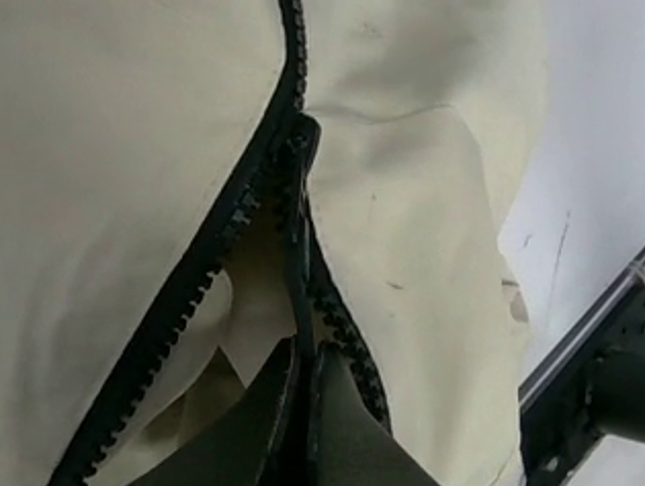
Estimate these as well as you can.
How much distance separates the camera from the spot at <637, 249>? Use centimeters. 64.3 centimeters
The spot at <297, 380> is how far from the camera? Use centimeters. 12.1 centimeters
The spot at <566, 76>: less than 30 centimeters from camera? nope
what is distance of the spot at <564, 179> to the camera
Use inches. 21.7 inches
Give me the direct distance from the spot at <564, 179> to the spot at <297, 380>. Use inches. 18.4 inches
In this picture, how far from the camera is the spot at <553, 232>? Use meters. 0.546 meters
